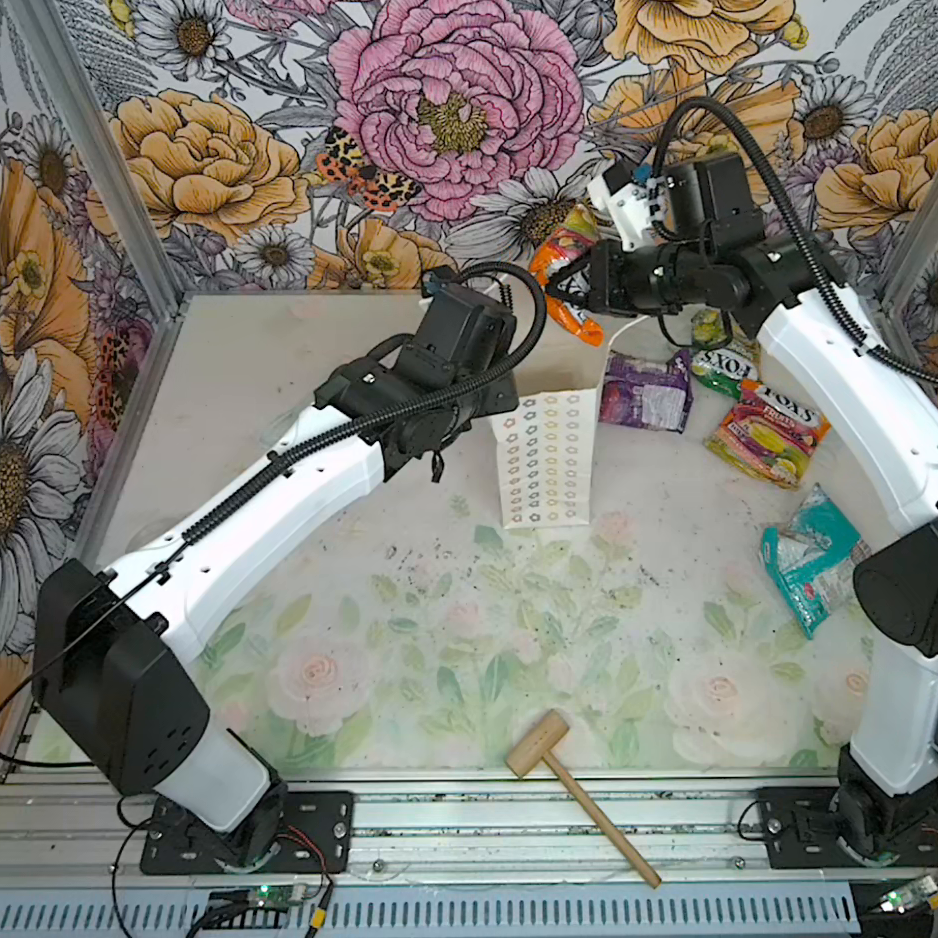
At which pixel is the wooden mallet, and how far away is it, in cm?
(540, 741), 79.3 cm
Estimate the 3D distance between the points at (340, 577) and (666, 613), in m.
0.400
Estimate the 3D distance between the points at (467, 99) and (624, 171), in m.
0.372
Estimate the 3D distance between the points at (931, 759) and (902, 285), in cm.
82.0
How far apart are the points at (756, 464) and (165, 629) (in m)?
0.788
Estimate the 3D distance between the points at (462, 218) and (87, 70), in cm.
52.9
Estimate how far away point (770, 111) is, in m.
1.028
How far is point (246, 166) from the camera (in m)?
1.090
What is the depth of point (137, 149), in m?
1.069
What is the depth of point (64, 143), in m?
0.987
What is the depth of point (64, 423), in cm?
98.7
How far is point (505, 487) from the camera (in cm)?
89.2
